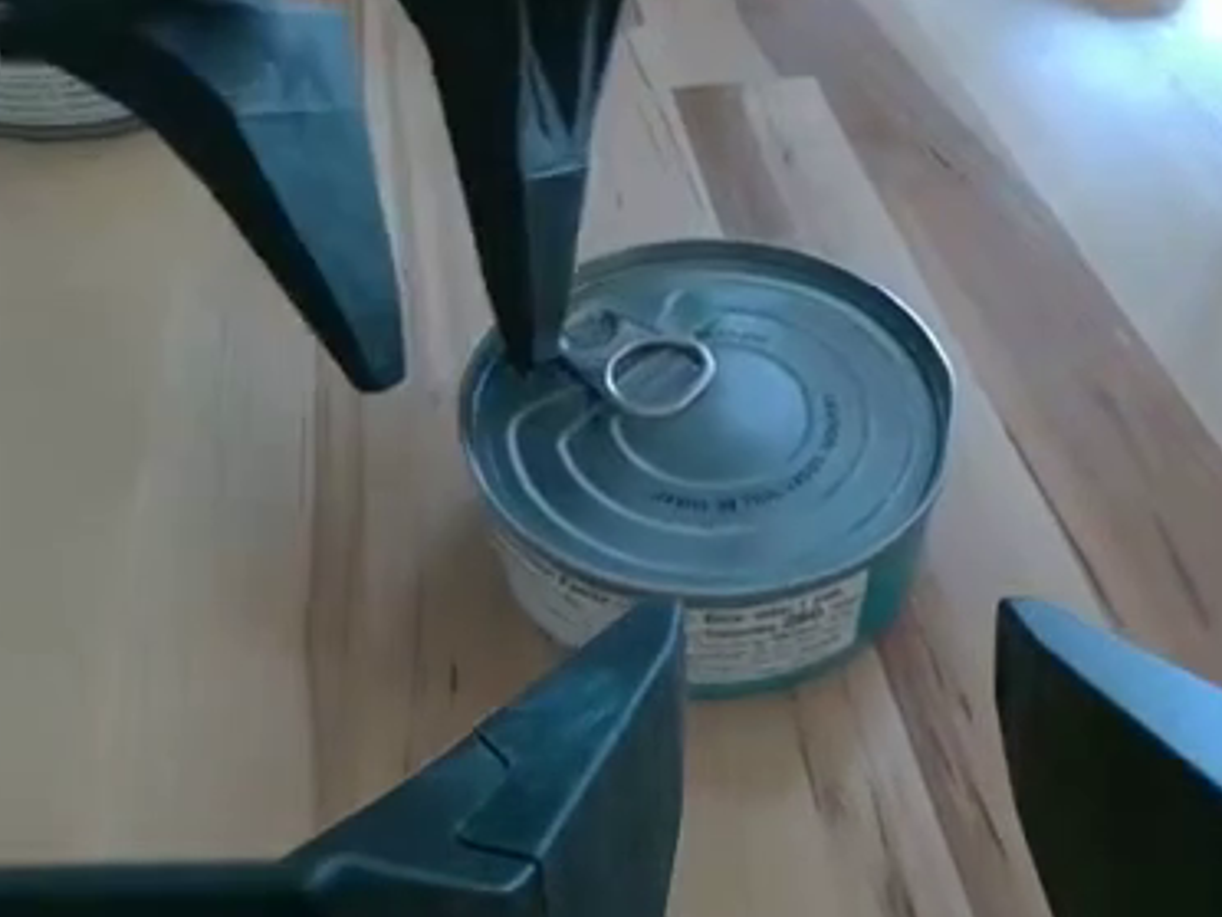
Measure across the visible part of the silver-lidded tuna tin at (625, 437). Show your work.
True span ≈ 8.3 cm
Edge pixels: (461, 389), (921, 525)
Apparent span = sqrt((921 - 461)^2 + (525 - 389)^2) = 480 px
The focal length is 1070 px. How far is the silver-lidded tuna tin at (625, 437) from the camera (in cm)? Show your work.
Depth = focal length * true span / apparent span = 1070 * 8.3 / 480 = 18.5 cm
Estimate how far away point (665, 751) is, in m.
0.089
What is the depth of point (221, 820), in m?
0.166
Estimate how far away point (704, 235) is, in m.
0.271
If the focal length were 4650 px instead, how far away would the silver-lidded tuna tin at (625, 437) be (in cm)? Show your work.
Depth = focal length * true span / apparent span = 4650 * 8.3 / 480 = 80.4 cm
